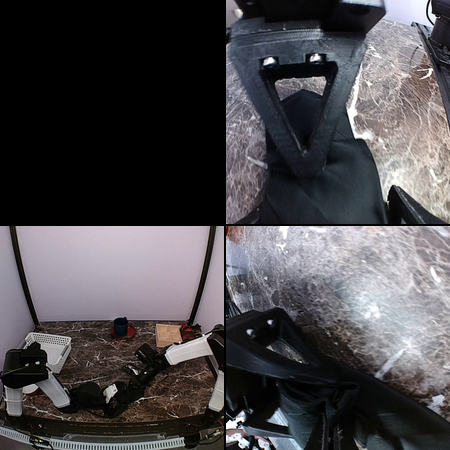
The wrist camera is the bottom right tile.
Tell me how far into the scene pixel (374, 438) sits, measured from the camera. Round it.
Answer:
Its depth is about 9 cm.
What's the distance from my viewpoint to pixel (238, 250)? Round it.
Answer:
Maybe 20 cm.
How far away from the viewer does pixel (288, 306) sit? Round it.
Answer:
Somewhere near 13 cm.
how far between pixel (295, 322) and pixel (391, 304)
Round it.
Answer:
It's about 9 cm.
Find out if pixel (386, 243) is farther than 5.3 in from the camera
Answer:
No.
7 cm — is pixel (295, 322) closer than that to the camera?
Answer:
No.
